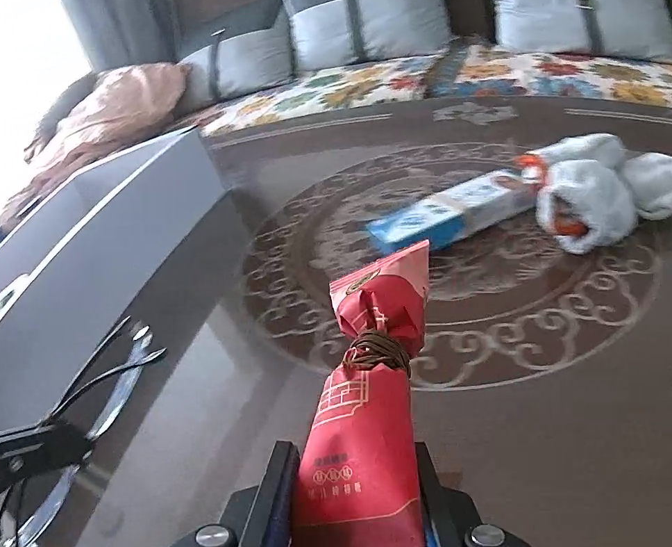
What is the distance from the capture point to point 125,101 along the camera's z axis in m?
1.361

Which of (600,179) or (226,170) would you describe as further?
(226,170)

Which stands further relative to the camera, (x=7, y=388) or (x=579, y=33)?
(x=579, y=33)

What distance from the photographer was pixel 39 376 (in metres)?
0.311

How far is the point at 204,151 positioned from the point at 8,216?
962 millimetres

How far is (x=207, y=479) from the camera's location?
226mm

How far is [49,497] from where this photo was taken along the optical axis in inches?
9.63

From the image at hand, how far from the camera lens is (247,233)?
1.448 ft

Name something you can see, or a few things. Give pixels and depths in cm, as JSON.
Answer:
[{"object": "sofa", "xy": [479, 57], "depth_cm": 106.2}, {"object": "red snack packet", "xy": [368, 425], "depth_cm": 9.7}]

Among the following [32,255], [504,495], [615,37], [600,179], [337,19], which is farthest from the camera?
[337,19]

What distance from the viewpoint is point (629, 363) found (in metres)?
0.201

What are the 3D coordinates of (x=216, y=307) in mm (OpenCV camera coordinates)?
(-102, 27, 357)

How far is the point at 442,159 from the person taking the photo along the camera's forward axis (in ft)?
1.467

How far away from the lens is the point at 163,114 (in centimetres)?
142.2

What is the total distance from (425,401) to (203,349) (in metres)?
0.180

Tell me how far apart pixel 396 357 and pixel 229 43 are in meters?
1.629

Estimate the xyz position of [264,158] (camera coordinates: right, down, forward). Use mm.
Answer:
(-104, -172, 613)
